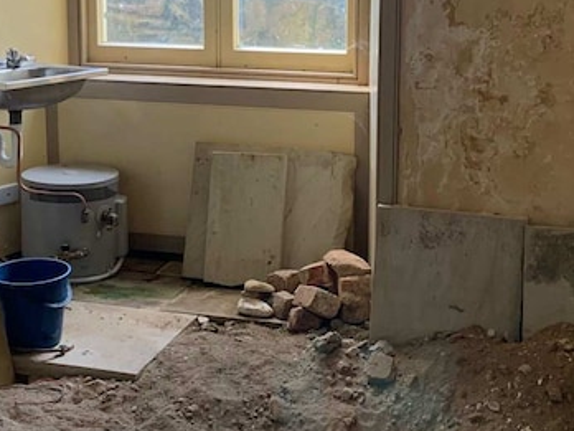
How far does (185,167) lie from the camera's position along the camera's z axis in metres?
4.77

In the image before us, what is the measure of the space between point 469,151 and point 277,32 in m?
1.48

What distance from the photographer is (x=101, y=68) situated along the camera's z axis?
4.47 m

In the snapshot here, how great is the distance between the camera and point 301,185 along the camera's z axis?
14.9 ft

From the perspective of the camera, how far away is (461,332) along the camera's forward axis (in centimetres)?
356

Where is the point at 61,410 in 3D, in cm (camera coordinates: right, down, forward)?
(-67, 58, 344)

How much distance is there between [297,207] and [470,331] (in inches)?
46.5

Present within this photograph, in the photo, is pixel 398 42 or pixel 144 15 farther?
pixel 144 15

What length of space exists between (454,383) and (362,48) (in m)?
1.70

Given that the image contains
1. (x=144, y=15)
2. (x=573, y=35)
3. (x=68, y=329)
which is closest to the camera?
(x=573, y=35)

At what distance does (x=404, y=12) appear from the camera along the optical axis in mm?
3491

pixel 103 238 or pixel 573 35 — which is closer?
pixel 573 35

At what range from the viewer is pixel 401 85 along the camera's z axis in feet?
11.6

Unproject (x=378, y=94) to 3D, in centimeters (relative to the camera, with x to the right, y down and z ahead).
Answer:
(29, -39, 365)

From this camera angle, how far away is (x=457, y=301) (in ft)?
11.7

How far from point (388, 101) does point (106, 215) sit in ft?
4.82

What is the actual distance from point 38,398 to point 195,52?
6.17 ft

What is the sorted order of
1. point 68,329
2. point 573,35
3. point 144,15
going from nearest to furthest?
point 573,35
point 68,329
point 144,15

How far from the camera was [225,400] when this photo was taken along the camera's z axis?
3.44 meters

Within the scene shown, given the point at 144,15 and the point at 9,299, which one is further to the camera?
the point at 144,15

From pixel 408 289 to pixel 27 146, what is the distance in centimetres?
197

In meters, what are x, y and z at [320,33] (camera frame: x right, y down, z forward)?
(0.14, -0.75, 4.70)

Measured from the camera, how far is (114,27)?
16.3 ft
